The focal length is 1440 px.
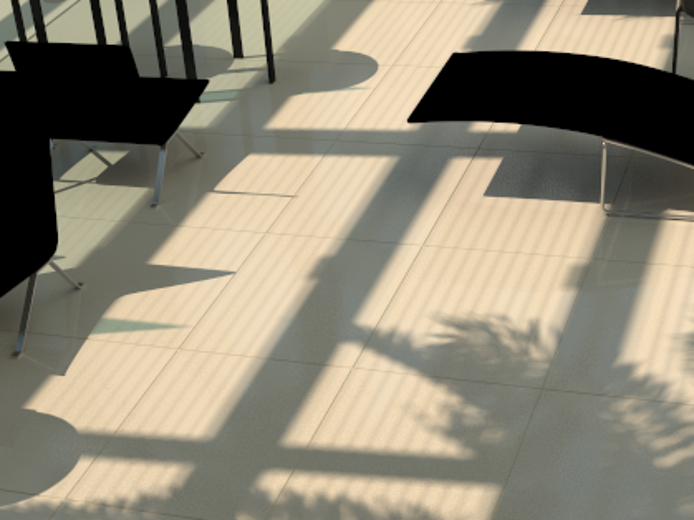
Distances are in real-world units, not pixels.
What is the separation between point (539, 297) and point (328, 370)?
1077 mm

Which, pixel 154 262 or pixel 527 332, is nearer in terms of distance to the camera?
pixel 527 332

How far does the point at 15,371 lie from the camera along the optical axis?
6399 mm

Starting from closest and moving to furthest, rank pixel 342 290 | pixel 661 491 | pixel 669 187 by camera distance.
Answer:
pixel 661 491 → pixel 342 290 → pixel 669 187

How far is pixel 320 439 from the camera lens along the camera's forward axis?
18.9 feet

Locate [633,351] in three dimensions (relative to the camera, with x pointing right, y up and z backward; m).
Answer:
(1.21, -0.39, -6.17)

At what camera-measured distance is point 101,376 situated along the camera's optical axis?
6.31 meters

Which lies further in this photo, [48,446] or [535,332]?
[535,332]

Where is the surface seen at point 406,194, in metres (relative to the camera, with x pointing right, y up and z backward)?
(0.31, 0.32, -7.68)

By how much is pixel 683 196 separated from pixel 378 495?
9.21ft

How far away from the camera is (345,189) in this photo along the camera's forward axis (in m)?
7.79

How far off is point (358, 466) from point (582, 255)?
1911mm

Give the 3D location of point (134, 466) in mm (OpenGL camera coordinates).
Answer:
(-846, -818, -5692)

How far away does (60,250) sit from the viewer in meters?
7.41

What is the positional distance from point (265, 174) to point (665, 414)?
9.97 ft

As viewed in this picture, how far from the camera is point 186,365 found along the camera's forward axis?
20.8ft

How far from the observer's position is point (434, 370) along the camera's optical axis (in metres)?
6.16

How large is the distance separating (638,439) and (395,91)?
380 cm

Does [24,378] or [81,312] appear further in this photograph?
[81,312]

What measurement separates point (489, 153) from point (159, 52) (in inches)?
95.9

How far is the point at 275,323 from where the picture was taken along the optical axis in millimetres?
6607

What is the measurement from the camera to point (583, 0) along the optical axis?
10047mm

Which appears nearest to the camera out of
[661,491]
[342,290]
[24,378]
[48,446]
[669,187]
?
[661,491]
